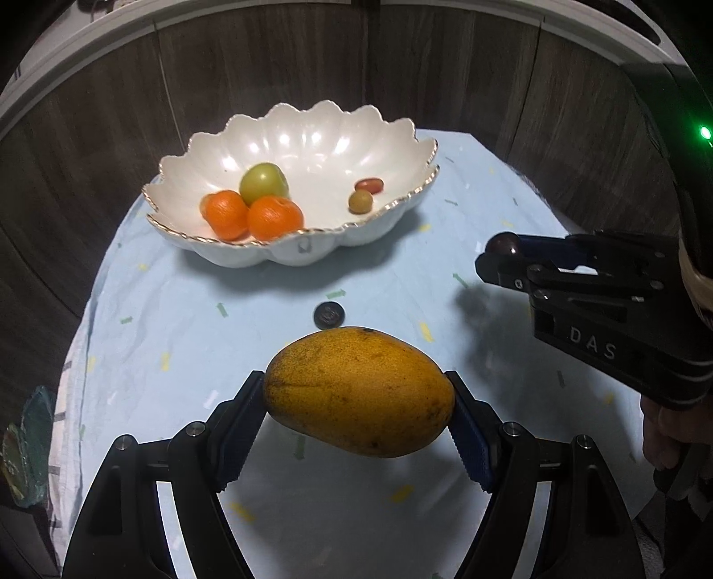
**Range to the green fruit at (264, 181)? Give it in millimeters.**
Maybe 214 millimeters.

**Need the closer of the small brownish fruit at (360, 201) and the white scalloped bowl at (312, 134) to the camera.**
The small brownish fruit is closest.

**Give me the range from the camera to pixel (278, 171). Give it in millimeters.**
About 222 millimeters.

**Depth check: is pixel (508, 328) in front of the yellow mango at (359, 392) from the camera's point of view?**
No

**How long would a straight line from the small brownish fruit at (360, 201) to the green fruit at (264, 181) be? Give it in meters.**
About 0.088 meters, straight-line.

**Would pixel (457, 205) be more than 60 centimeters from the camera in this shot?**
No

